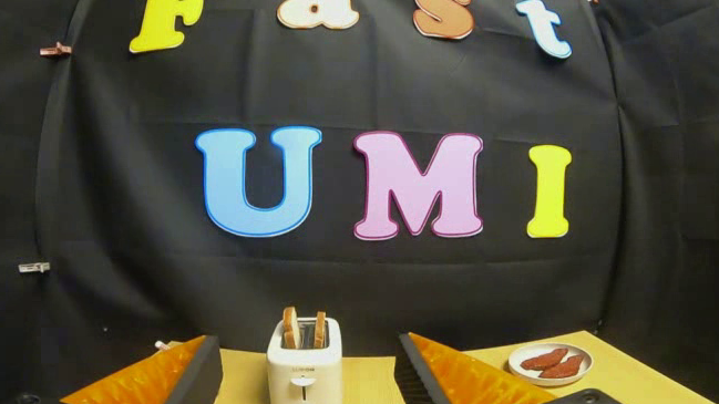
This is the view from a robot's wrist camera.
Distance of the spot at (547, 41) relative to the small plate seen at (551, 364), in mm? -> 1124 millimeters.
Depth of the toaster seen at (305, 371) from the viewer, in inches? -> 19.4 inches.
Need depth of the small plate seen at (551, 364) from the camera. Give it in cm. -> 65.7 centimeters.
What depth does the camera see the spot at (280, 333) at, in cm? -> 60.0 centimeters.
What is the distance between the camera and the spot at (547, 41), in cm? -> 101.9 centimeters.
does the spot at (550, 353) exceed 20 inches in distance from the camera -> Yes.
